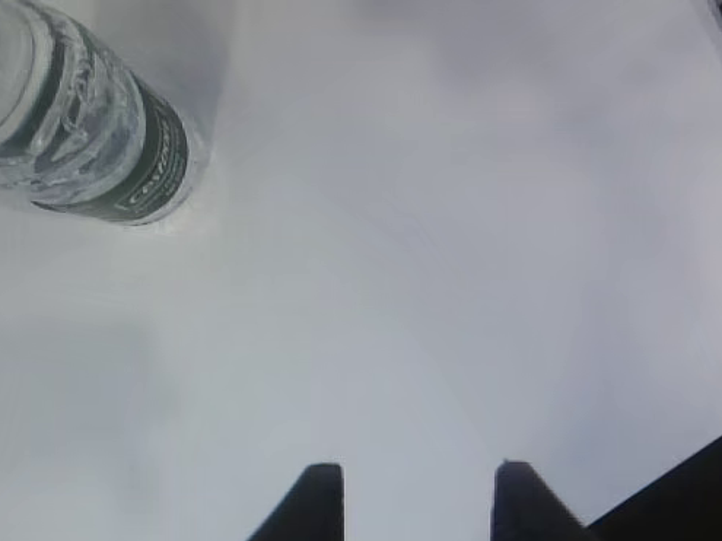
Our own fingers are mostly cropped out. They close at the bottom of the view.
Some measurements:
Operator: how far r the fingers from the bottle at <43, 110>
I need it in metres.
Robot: 0.170 meters
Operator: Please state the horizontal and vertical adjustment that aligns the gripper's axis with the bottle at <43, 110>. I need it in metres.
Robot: left by 0.109 meters, up by 0.055 meters
